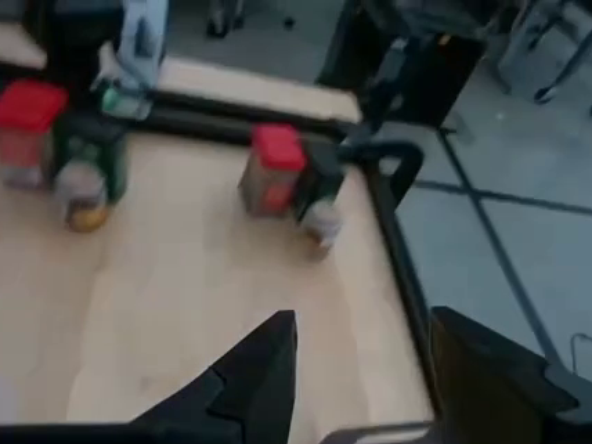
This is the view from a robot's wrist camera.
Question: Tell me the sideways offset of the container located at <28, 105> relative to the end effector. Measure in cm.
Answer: left by 26.4 centimeters

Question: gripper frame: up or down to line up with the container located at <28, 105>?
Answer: up

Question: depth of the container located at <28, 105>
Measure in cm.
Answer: about 39.0 centimeters

